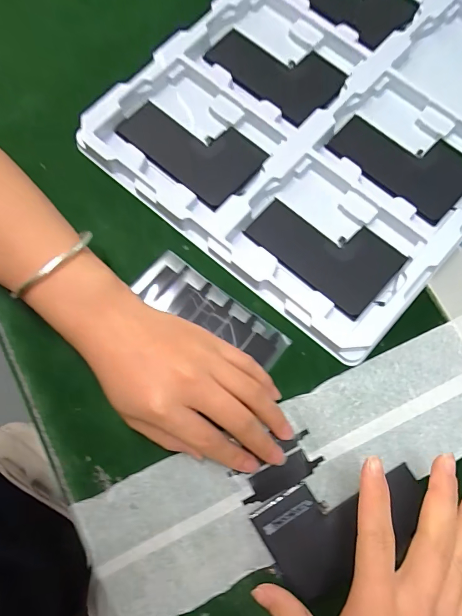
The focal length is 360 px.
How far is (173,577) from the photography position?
0.639ft

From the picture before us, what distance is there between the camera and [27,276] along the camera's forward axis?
0.231 meters

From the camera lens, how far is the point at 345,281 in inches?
10.78

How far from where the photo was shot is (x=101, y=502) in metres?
0.215

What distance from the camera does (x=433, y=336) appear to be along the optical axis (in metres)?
0.258

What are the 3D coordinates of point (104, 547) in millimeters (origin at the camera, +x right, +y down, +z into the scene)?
(-82, 154, 203)

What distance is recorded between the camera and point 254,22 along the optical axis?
15.19 inches

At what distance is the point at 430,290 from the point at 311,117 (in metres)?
0.165

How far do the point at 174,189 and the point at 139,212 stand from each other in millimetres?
33

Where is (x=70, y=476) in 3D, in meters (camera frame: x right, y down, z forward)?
(-0.107, 0.114, 0.223)

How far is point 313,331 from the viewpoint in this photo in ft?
0.833

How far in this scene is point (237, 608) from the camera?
185mm

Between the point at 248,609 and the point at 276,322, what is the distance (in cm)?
19.4

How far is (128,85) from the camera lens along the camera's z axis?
1.092 feet

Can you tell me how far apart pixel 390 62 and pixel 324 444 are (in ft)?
1.021

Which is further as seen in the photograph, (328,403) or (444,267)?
(444,267)

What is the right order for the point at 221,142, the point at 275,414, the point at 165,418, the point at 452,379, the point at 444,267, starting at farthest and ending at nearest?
the point at 221,142 > the point at 444,267 > the point at 452,379 > the point at 275,414 > the point at 165,418

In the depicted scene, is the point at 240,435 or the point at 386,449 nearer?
the point at 240,435

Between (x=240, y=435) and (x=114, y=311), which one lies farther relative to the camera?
(x=114, y=311)

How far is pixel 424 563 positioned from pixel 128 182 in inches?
12.69

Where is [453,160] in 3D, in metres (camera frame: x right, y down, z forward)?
(0.180, -0.111, 0.316)

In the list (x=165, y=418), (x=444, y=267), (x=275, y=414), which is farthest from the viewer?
(x=444, y=267)

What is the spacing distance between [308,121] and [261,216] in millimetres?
87
